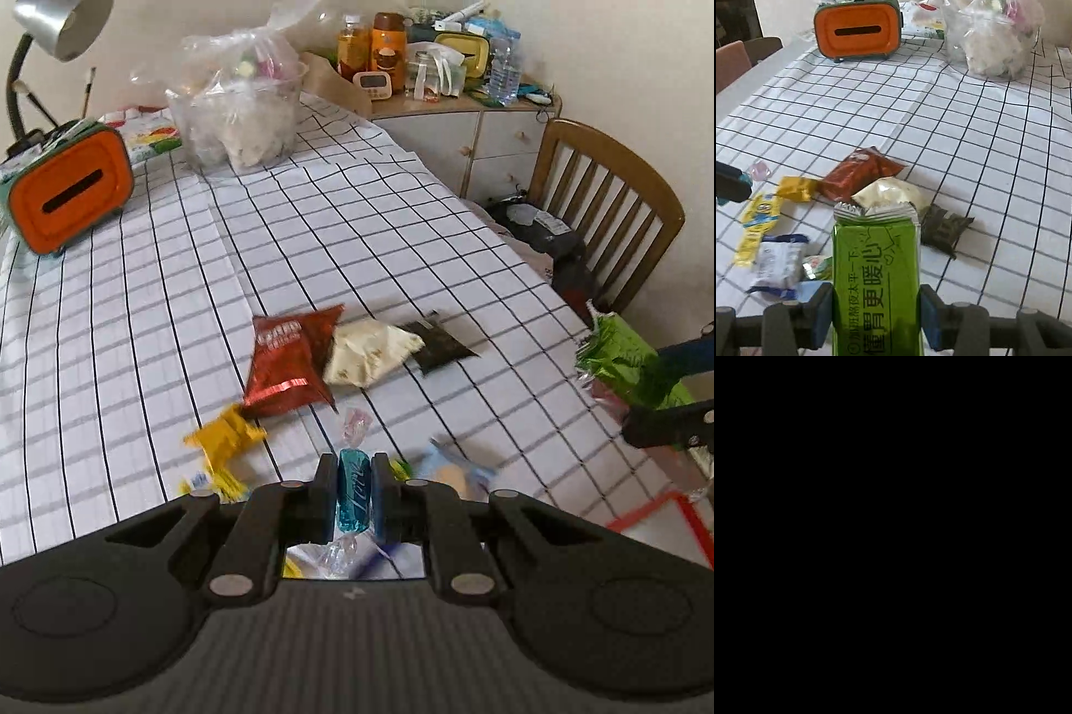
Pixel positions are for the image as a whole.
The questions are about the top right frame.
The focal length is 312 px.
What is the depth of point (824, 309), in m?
0.115
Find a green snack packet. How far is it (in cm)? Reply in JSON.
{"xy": [876, 268], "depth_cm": 13.3}
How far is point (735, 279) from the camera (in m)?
0.347
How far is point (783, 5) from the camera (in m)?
1.014
